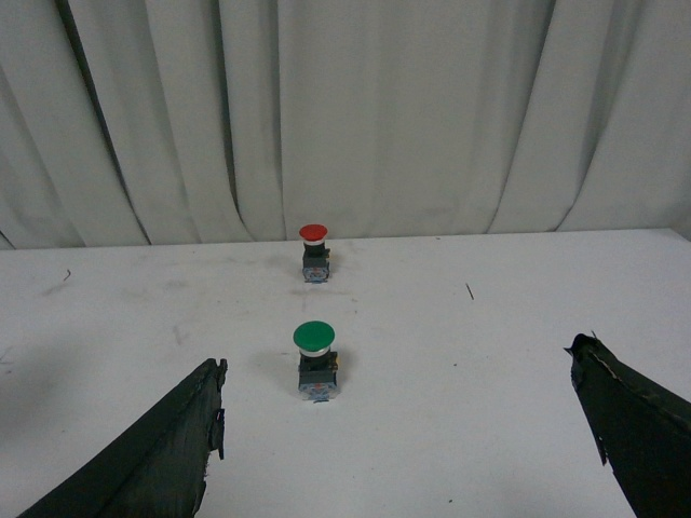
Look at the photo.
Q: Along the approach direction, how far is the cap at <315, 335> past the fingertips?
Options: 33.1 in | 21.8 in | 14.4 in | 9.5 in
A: 9.5 in
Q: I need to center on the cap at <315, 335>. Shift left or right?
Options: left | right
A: left
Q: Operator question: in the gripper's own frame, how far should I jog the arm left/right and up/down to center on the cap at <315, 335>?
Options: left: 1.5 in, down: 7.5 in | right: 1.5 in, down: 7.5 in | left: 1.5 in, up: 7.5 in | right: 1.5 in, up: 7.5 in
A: left: 1.5 in, down: 7.5 in
